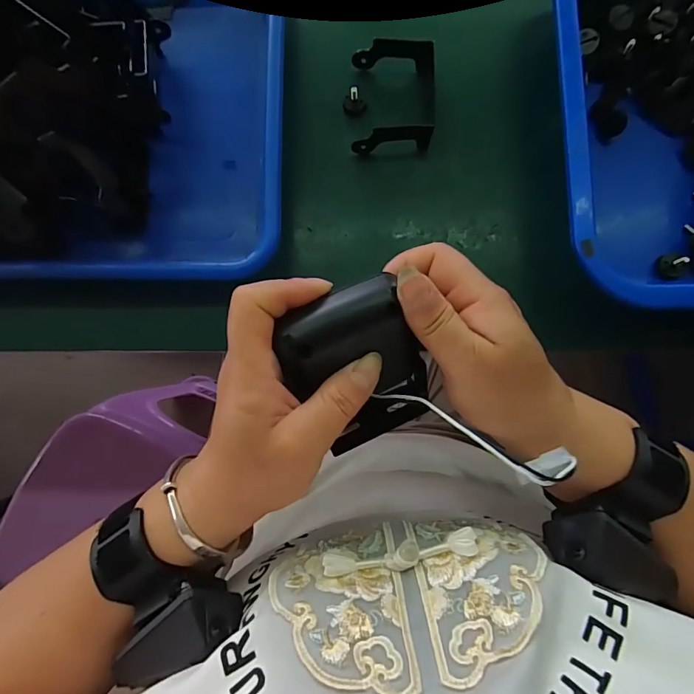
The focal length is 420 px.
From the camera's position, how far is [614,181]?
28.9 cm

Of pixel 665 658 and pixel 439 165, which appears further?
pixel 439 165

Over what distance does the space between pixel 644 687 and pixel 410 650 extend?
0.085 meters

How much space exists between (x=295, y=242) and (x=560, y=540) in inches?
9.15

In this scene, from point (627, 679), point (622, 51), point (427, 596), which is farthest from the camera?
point (622, 51)

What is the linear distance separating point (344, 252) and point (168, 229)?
0.120m

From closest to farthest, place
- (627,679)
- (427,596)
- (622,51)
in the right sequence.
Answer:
(627,679)
(427,596)
(622,51)

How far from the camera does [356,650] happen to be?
0.174 metres

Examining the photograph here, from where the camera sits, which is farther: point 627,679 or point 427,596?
point 427,596

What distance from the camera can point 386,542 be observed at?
0.226 m

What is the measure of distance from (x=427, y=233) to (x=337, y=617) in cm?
22.6

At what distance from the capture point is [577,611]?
177mm

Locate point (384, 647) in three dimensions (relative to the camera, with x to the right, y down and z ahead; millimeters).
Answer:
(16, 125, 176)

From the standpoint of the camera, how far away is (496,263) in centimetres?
28.6

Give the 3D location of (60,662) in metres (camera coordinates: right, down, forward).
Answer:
(-0.140, 0.155, 0.207)

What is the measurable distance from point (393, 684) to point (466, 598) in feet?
0.152

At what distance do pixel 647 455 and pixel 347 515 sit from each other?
0.175 m

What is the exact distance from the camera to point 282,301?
0.193 m

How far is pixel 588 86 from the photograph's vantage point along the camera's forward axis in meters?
0.291

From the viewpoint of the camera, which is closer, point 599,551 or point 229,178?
point 599,551

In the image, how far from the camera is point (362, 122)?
301mm

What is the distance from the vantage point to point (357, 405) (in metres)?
0.197

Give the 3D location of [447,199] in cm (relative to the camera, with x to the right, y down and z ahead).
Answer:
(6.8, -10.0, 28.6)
